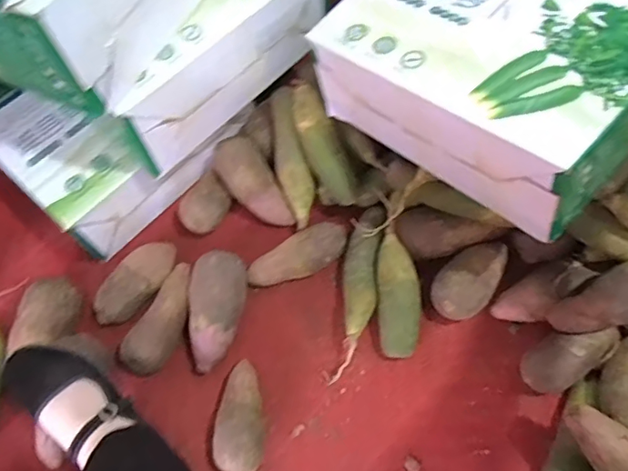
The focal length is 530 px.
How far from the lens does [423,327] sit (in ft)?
2.526

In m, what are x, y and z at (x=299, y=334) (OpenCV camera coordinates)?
(-0.021, 0.145, 0.771)

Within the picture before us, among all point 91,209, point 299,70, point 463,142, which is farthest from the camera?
point 299,70

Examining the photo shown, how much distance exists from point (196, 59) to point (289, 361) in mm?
428

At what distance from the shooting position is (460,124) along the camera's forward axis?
1.771 feet

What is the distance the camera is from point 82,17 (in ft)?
1.696

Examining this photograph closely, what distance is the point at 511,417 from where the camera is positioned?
28.08 inches

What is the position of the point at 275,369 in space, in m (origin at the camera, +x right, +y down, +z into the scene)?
(-0.056, 0.193, 0.755)

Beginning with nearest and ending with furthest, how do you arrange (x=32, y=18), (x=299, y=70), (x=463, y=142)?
(x=32, y=18) → (x=463, y=142) → (x=299, y=70)

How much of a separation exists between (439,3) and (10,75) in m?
0.503

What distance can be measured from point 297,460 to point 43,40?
580 millimetres

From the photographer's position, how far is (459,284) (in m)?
0.721

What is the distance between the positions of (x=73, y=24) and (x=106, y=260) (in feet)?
1.346

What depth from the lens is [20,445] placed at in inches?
27.98

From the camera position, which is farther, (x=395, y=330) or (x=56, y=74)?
(x=395, y=330)

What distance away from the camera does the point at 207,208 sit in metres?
0.779

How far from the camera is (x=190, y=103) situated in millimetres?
678

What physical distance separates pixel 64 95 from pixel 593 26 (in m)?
0.574

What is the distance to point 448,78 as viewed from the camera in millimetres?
553

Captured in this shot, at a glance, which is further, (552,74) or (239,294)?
(239,294)

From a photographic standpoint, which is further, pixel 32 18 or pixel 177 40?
pixel 177 40

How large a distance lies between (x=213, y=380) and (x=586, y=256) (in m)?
0.544

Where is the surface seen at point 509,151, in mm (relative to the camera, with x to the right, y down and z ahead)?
(190, -82, 513)
